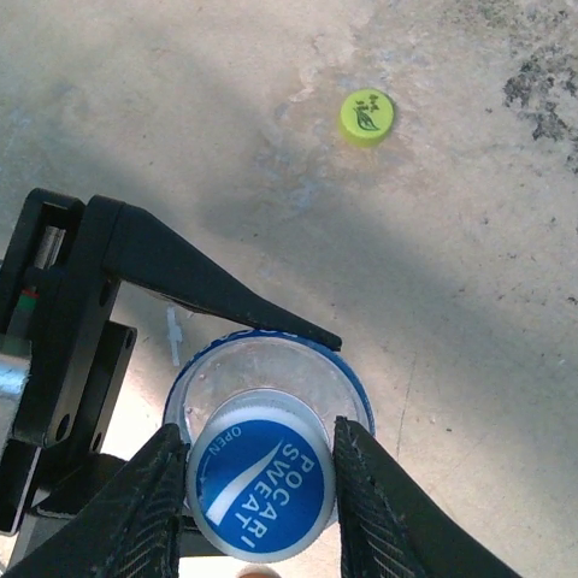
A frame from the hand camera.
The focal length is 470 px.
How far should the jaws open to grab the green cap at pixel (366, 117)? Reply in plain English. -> The breadth of the green cap at pixel (366, 117) is about 31 mm.
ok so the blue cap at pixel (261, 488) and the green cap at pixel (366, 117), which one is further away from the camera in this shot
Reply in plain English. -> Comparing the green cap at pixel (366, 117) and the blue cap at pixel (261, 488), the more distant object is the green cap.
